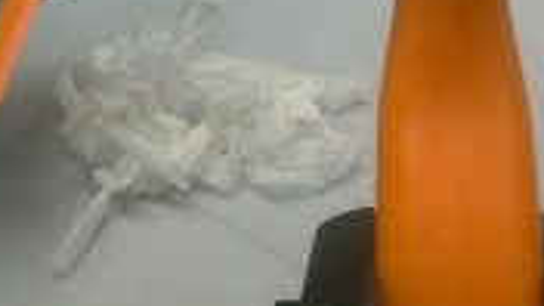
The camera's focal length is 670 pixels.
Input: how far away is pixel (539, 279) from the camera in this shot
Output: Roughly 8.1 cm from the viewpoint.
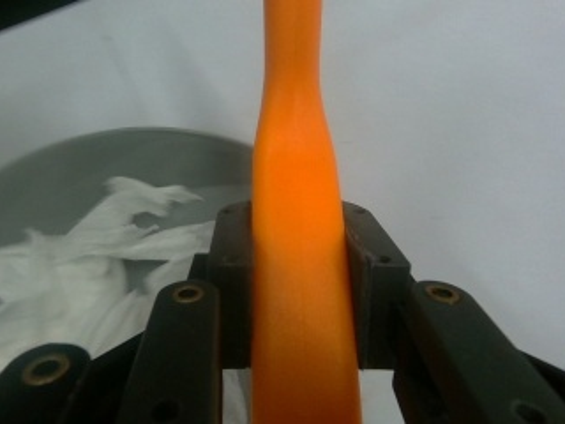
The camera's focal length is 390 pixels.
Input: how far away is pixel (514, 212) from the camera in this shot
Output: Roughly 17.1 cm from the viewpoint.
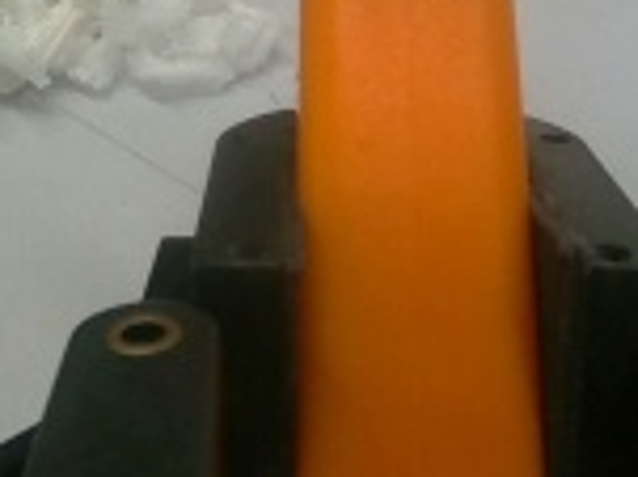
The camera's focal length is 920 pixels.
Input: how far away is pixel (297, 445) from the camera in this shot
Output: Roughly 8.3 cm from the viewpoint.
